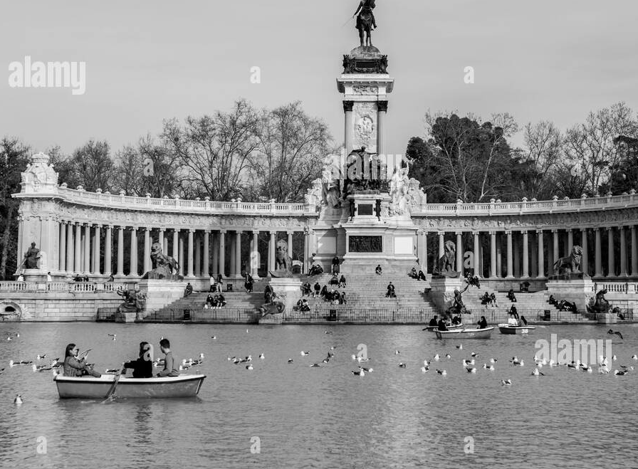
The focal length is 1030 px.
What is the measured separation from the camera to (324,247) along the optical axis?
7274 centimetres

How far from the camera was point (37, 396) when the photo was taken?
73.9 feet

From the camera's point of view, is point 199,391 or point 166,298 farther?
point 166,298

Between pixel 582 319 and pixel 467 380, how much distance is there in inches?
1138

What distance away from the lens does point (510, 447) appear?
1670cm

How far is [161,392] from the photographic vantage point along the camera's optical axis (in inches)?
857

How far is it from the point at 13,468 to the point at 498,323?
36046mm

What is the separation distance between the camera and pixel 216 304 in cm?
5603

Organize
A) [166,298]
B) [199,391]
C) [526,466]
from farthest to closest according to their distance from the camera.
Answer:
[166,298] → [199,391] → [526,466]

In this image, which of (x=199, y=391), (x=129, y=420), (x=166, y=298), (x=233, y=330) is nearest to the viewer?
(x=129, y=420)

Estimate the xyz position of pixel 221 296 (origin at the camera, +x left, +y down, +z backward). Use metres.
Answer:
(5.36, 3.39, -56.95)

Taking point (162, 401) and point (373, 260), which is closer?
point (162, 401)

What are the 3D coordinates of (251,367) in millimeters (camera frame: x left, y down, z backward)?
(1830, 3629, -28361)

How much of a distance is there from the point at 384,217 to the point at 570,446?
54033 millimetres

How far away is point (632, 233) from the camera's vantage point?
75731 millimetres

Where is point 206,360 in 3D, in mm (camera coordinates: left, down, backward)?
(3346, 3740, -30933)

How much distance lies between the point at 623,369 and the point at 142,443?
14.4 metres

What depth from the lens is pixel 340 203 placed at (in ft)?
244

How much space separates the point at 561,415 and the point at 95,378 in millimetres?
9402

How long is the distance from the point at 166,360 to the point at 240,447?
575 cm

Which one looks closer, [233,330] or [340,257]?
[233,330]

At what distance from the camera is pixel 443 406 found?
2100 cm

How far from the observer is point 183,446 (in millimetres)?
16773
